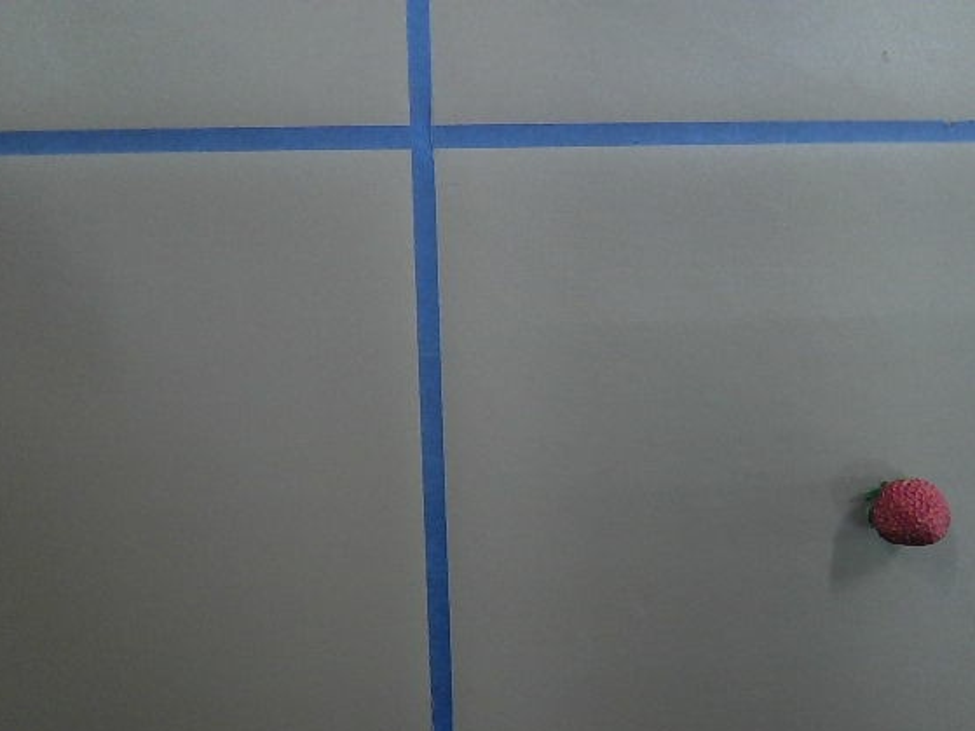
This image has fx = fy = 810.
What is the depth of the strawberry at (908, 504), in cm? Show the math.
Physical span ≈ 2.9 cm
Edge pixels: (908, 478), (908, 545)
Span in pixels = 545 - 478 = 67 px
Distance from the camera = focal length * physical span / span in pixels = 810 * 2.9 / 67 = 35.1 cm
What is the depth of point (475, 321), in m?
0.354
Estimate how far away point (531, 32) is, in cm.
34.5
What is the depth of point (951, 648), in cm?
38.0
